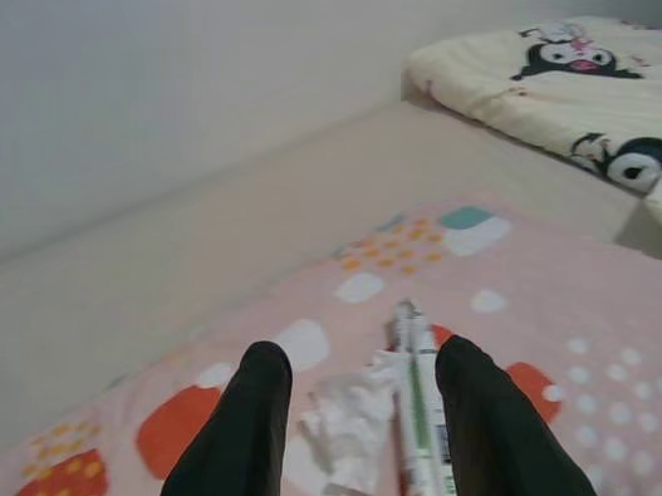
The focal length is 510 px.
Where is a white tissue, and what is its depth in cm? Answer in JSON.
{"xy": [349, 423], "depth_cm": 30.9}
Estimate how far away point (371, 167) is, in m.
0.836
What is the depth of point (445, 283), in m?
0.395
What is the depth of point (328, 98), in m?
0.916
